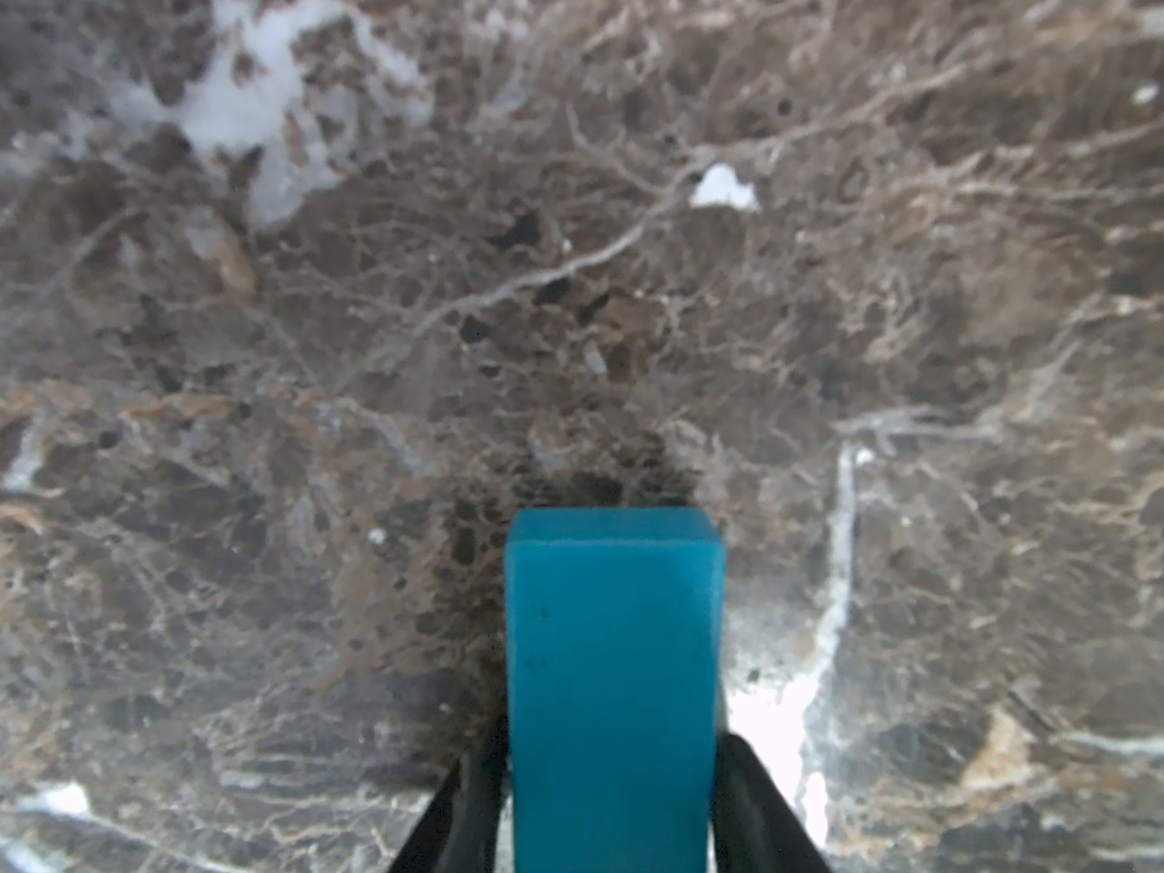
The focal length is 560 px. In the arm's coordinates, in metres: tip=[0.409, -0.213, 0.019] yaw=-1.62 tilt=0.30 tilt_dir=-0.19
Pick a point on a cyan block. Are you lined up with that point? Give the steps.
Cyan block: pixel (612, 577)
Spot straight below the gripper: (596, 761)
Gap right in the image ≈ 0.002 m
Gap up in the image ≈ 0.036 m
Image right, in the arm's axes = (cos(yaw), sin(yaw)) = (cos(-1.62), sin(-1.62)) = (-0.049, -0.999)
Image up, in the arm's axes = (-sin(yaw), cos(yaw)) = (0.999, -0.049)
Move = gap right × image right + gap up × image up = 0.002 × (-0.049, -0.999) + 0.036 × (0.999, -0.049) = (0.036, -0.004) m
Target = tip + move = (0.409, -0.213) + (0.036, -0.004) = (0.445, -0.217) m
Length of the move = √(0.036² + (-0.004)²) = 0.036 m
Lined up (within 0.02 m)? 0.036 ≥ 0.02, so no
